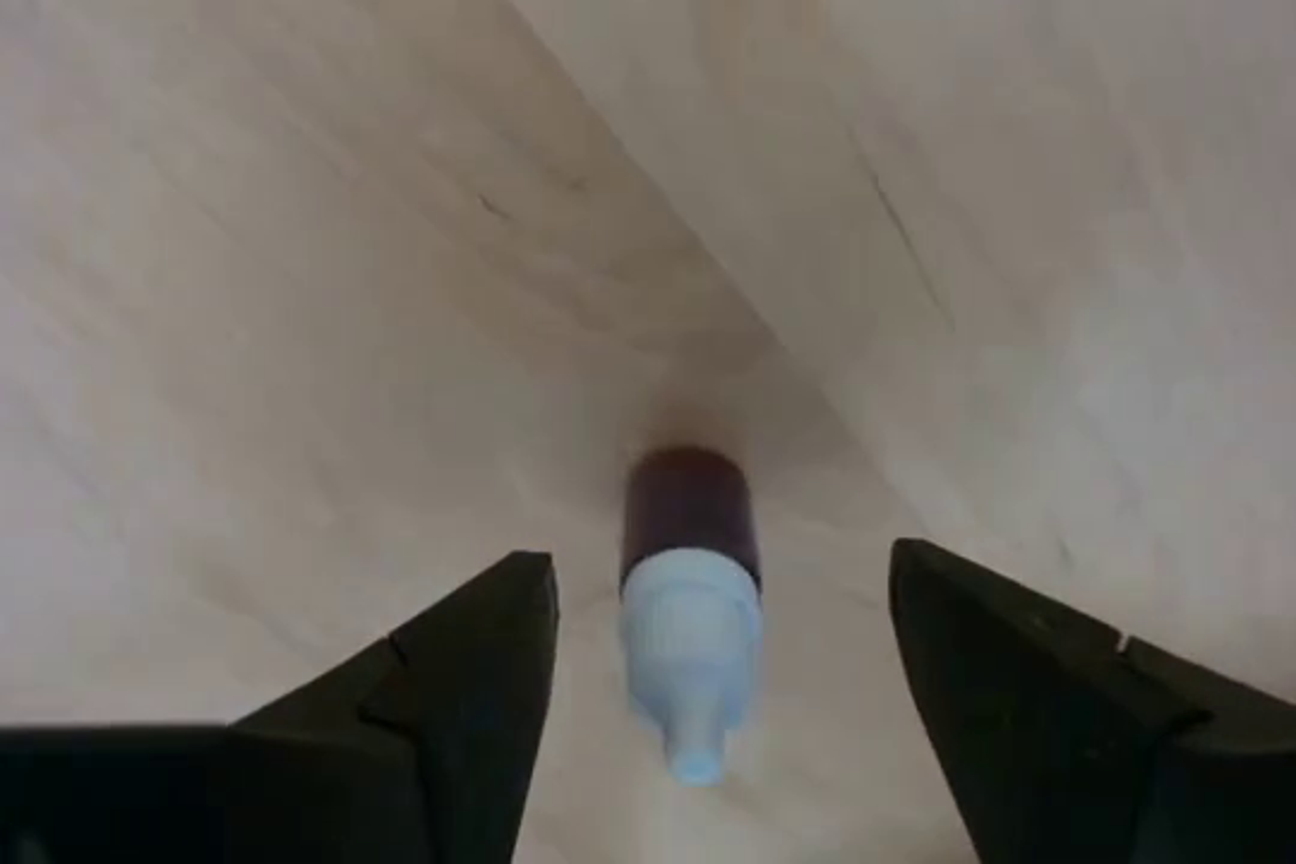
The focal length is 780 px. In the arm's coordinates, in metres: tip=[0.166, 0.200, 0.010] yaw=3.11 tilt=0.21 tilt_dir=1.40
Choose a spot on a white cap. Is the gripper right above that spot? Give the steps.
White cap: pixel (687, 596)
Where the gripper would land: (727, 566)
Error right in the image ≈ -0.006 m
Error up in the image ≈ 0.006 m (measured parallel to the ground, though from here the point appears below the landing spot)
Image right, in the arm's axes = (cos(yaw), sin(yaw)) = (cos(3.11), sin(3.11)) = (-1.000, 0.032)
Image up, in the arm's axes = (-sin(yaw), cos(yaw)) = (-0.032, -1.000)
Move = error right · image right + error up · image up = -0.006 · (-1.000, 0.032) + 0.006 · (-0.032, -1.000) = (0.006, -0.006) m
Target = tip + move = (0.166, 0.200) + (0.006, -0.006) = (0.172, 0.194) m
Length of the move = √(0.006² + (-0.006)²) = 0.008 m
Lined up (within 0.02 m)? 0.008 < 0.02, so yes
